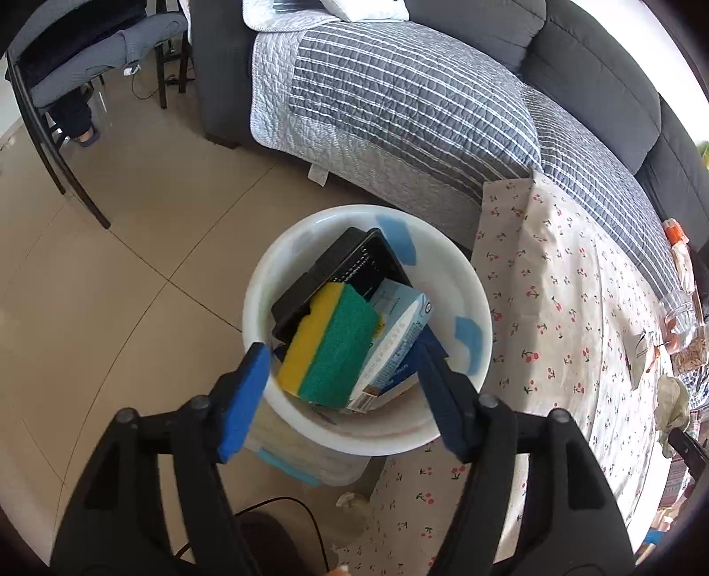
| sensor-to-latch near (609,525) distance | No latch visible |
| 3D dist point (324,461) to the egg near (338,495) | Not found |
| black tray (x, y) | (349,265) |
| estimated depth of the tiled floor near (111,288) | 43.5 centimetres |
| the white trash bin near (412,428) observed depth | 16.4 centimetres |
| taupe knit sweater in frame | NO |
